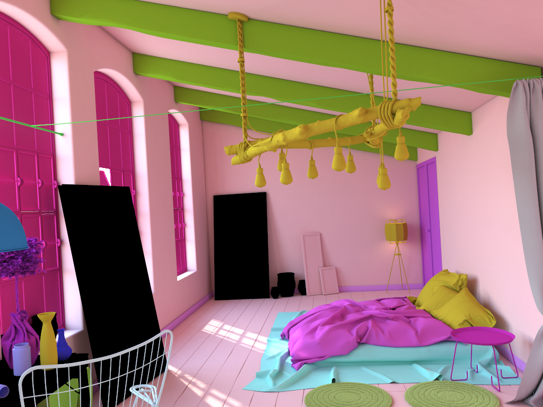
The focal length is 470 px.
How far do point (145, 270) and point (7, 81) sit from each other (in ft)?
8.13

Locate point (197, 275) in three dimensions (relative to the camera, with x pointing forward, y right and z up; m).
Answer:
(9.21, -1.45, -1.31)

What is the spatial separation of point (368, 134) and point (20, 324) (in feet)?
9.60

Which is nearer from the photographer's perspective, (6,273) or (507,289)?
(6,273)

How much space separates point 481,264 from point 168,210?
4.74 m

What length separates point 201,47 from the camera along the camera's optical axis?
562cm

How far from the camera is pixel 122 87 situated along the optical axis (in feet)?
21.6

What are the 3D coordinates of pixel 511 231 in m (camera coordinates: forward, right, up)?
(4.99, 2.54, -0.24)

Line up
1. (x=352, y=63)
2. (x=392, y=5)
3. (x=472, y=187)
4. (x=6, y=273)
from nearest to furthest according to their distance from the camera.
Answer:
(x=6, y=273) < (x=392, y=5) < (x=352, y=63) < (x=472, y=187)

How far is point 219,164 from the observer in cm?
1019

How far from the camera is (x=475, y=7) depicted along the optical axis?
3269 millimetres

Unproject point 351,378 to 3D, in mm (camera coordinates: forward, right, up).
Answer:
(4968, 849, -1789)

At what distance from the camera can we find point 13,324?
3328mm

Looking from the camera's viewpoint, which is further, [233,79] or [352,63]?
[233,79]

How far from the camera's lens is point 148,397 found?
274 cm

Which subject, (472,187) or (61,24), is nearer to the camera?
(61,24)

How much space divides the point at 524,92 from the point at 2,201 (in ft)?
14.7

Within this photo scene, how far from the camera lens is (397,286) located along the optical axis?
9778 mm

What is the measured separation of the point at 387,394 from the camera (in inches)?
175

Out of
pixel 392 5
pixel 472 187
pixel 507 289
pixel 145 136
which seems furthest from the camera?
pixel 145 136

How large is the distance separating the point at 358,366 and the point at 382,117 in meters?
3.20

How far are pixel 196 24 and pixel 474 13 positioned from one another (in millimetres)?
2422

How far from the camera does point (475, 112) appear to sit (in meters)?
5.92
